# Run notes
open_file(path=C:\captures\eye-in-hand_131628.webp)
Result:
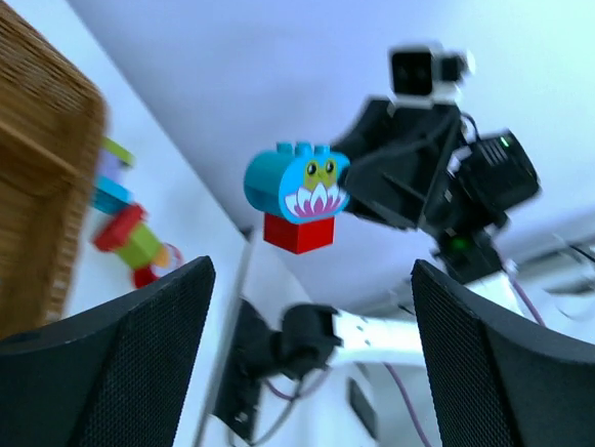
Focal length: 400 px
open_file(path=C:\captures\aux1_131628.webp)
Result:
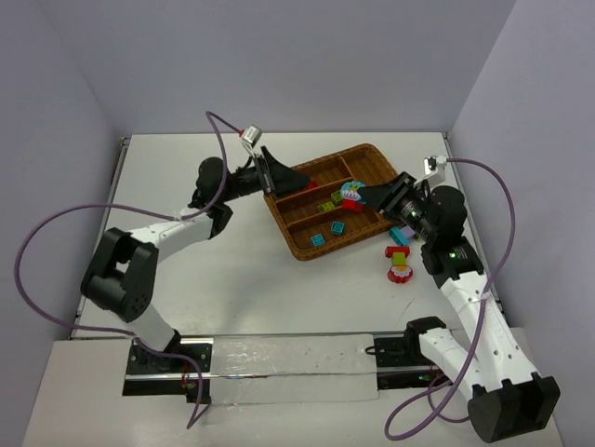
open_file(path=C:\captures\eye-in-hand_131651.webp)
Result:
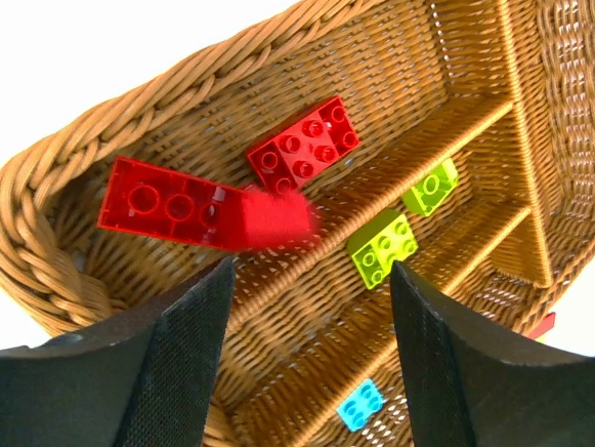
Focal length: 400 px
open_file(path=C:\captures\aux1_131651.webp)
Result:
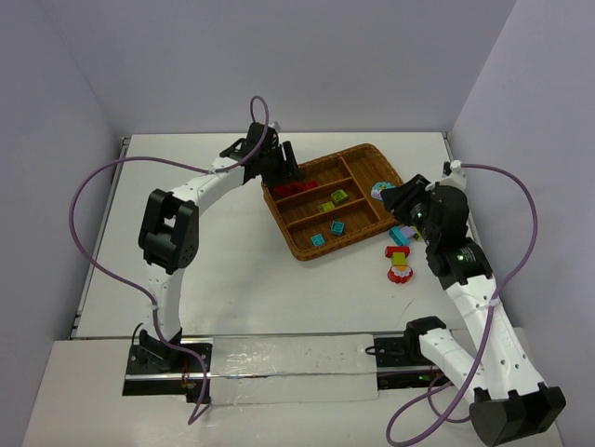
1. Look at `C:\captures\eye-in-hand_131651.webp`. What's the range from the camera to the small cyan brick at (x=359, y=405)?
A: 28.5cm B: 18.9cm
A
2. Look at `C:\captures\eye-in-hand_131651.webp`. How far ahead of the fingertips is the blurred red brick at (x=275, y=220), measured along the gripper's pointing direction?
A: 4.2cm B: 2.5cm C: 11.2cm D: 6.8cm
A
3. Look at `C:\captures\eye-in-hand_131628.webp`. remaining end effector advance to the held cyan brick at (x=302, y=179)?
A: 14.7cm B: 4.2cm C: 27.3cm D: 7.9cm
D
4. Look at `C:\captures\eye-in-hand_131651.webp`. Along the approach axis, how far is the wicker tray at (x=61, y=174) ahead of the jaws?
1.3cm
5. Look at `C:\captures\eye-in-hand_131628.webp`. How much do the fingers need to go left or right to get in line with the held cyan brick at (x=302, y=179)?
left 0.9cm
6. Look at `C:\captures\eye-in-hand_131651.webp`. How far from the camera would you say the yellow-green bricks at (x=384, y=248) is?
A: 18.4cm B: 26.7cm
B
